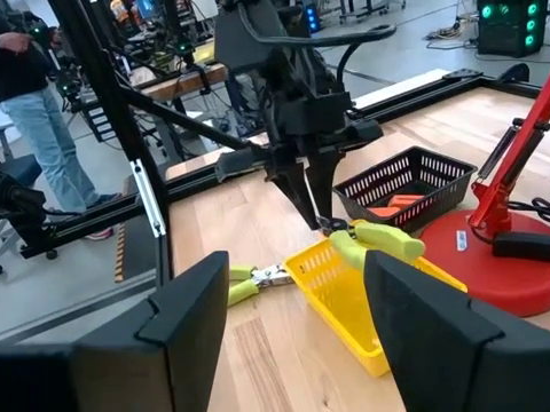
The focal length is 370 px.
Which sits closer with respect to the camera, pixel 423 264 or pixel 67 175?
pixel 423 264

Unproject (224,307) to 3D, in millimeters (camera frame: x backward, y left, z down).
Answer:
(-97, 13, 26)

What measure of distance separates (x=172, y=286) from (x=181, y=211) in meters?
0.631

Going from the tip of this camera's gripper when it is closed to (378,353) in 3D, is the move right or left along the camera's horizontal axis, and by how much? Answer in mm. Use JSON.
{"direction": "right", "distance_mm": 75}

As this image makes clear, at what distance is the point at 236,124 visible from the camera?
299.9cm

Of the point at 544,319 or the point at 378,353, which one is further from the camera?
the point at 544,319

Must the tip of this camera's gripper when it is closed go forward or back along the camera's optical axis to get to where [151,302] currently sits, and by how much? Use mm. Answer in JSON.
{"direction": "back", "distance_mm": 38}

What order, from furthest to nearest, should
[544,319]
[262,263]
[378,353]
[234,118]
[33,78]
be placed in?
1. [234,118]
2. [33,78]
3. [262,263]
4. [544,319]
5. [378,353]

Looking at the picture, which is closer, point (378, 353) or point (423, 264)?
point (378, 353)

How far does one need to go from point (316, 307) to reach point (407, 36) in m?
4.983

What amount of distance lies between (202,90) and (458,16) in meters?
3.747

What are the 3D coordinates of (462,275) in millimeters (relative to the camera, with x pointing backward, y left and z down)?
(-373, -186, 69)

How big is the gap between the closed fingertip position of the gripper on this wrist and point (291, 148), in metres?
0.275

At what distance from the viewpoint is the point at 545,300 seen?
1.122ft

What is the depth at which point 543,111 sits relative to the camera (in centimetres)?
35.7

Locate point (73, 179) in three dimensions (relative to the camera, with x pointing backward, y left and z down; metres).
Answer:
(-2.406, 1.324, -0.177)

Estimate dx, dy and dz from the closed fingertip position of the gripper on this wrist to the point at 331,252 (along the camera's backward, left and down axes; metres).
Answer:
(-0.326, -0.058, 0.036)

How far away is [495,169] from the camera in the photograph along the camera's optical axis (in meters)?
0.377

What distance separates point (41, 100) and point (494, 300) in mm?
2446

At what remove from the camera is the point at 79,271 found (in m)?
2.147

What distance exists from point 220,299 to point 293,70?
30.9 centimetres

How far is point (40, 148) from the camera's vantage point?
219.7 centimetres

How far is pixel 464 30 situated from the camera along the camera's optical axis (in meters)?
4.018

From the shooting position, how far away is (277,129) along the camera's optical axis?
14.97 inches

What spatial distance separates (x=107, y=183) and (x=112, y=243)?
74.3 centimetres

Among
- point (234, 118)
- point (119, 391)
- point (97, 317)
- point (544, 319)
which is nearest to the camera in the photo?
point (119, 391)

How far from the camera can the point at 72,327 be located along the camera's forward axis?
1.751 meters
